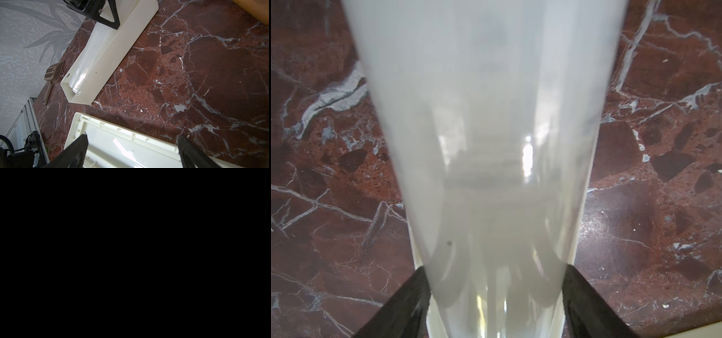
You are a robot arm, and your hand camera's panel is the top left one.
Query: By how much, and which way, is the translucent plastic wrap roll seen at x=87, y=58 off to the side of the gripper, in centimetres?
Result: That's 11.4 centimetres to the left.
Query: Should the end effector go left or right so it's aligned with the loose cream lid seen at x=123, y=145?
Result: Left, I think.
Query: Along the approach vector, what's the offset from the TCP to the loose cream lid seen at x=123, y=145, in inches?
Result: 2.6 inches or so.
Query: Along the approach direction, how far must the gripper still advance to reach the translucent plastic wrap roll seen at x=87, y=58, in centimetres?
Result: 17.9 centimetres.
